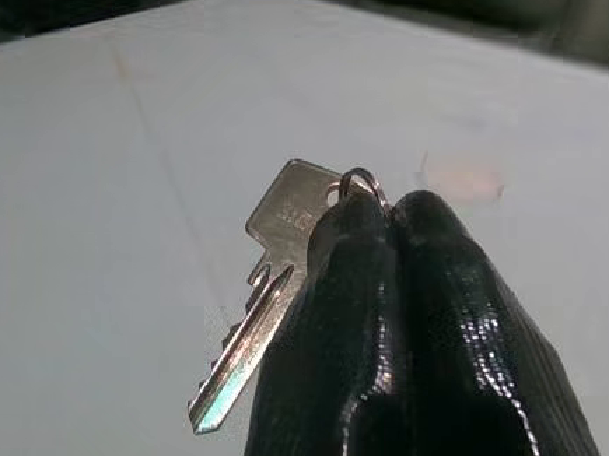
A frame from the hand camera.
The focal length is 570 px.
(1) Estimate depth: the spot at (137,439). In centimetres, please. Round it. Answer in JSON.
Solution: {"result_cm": 17}
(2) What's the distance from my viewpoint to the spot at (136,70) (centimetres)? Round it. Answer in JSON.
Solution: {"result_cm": 43}
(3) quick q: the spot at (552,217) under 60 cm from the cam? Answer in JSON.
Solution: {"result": true}
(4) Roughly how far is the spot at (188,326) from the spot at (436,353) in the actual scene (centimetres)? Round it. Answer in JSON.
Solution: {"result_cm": 16}
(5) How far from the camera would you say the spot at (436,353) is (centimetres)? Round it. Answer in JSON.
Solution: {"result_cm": 6}
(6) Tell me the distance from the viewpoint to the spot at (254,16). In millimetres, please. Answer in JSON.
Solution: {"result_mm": 714}
